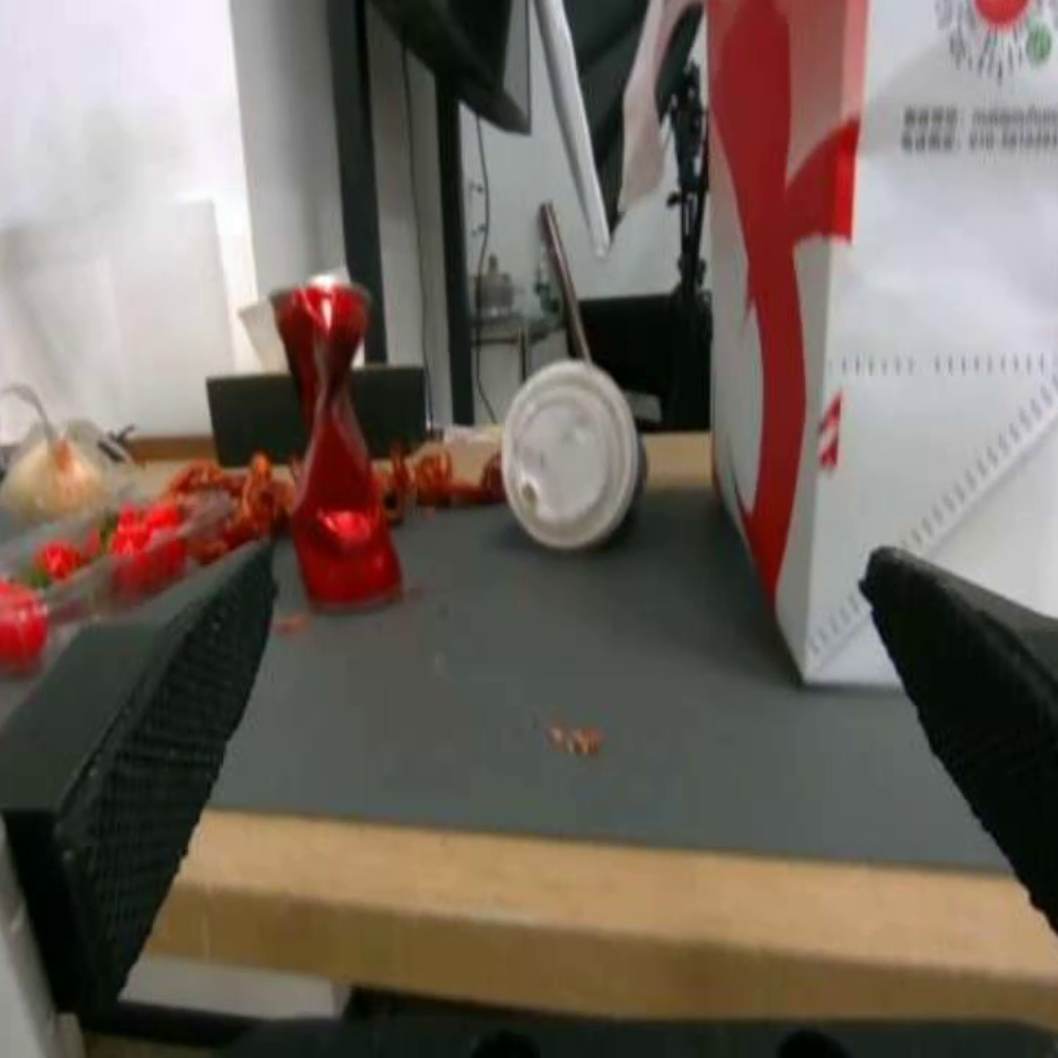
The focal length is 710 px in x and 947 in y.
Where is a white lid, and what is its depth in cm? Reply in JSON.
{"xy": [572, 435], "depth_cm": 44.8}
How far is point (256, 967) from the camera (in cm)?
20.7
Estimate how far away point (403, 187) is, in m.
1.16
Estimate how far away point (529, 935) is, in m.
0.19
